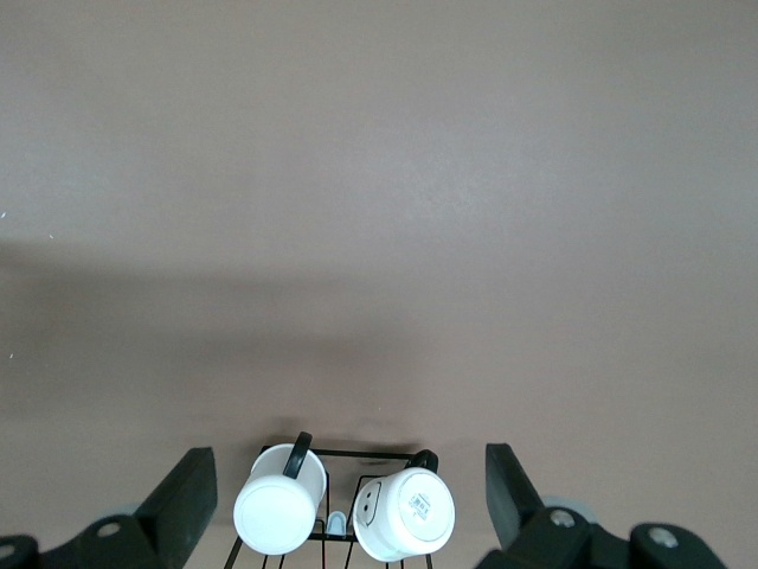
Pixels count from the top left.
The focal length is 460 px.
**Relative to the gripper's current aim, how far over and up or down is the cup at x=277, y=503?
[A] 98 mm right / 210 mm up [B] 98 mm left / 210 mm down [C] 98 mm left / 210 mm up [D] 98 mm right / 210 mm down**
[B]

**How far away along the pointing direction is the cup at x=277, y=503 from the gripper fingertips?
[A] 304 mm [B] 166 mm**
[A]

